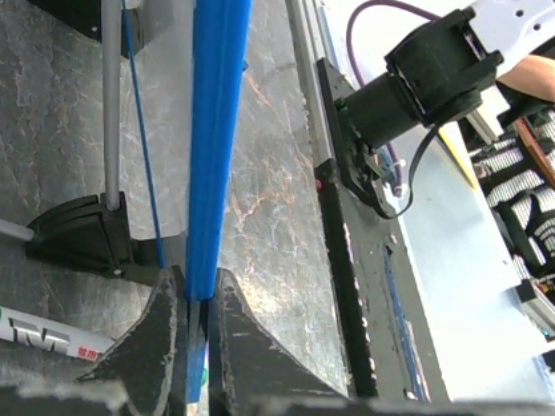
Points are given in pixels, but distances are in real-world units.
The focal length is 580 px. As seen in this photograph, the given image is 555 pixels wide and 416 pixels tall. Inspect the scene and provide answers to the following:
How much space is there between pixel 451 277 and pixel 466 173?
452mm

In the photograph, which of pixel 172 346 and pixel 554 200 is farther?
pixel 554 200

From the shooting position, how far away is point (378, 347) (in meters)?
0.422

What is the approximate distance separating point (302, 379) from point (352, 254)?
1.276 feet

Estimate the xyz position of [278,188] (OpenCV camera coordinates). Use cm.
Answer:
(-0.1, -1.4, 41.9)

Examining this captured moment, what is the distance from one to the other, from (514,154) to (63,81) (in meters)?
3.587

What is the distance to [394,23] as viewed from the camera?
89.1 centimetres

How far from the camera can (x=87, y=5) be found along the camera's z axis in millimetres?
292

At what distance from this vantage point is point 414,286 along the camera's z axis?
1.773 ft

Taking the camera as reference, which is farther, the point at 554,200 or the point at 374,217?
the point at 554,200

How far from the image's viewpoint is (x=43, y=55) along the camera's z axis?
27.3 cm

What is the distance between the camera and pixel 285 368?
3.28 inches

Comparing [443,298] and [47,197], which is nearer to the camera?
[47,197]

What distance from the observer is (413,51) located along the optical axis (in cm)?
54.2

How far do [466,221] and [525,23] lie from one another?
419 mm

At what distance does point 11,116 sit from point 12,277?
3.00 inches

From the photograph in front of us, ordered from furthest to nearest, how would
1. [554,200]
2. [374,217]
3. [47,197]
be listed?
[554,200] → [374,217] → [47,197]

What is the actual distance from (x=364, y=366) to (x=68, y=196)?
0.779 ft

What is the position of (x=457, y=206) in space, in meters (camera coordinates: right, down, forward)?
(0.262, -0.002, 0.892)

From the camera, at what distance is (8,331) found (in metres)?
0.179

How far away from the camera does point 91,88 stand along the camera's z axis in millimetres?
291

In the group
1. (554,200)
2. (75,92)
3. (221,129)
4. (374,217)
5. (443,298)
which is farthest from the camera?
(554,200)

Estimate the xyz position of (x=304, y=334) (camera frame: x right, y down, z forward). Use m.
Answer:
(0.015, 0.076, 0.349)
